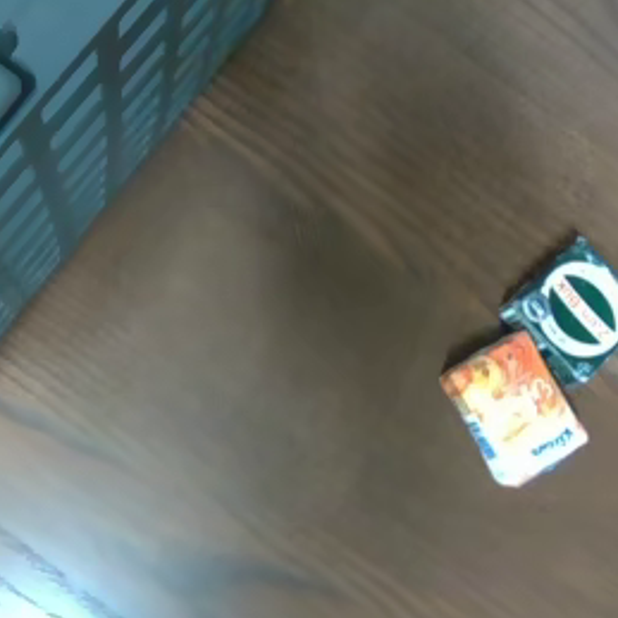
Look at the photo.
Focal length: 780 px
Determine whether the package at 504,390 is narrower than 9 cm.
yes
